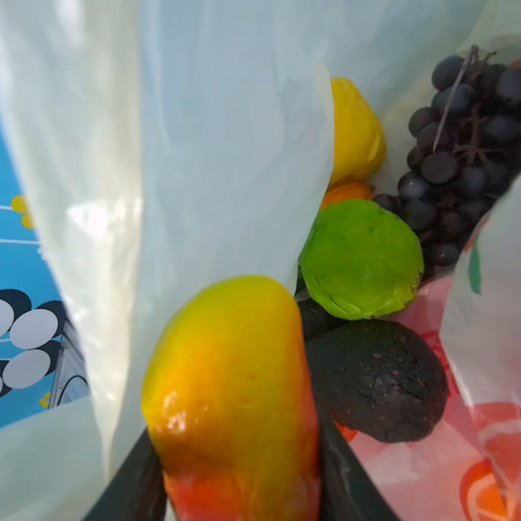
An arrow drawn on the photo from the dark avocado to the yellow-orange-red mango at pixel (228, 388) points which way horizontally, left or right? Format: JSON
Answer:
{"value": "left"}
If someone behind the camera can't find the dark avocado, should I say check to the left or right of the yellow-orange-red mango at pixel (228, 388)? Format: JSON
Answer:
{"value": "right"}
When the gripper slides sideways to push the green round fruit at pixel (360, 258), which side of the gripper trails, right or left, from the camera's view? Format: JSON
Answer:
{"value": "left"}
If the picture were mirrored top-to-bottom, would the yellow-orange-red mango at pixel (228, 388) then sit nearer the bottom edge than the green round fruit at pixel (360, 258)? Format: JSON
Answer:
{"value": "no"}
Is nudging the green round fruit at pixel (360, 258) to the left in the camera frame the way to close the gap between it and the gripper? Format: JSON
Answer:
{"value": "yes"}
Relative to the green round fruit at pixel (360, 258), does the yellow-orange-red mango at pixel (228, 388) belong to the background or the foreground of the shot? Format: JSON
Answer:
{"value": "the foreground"}
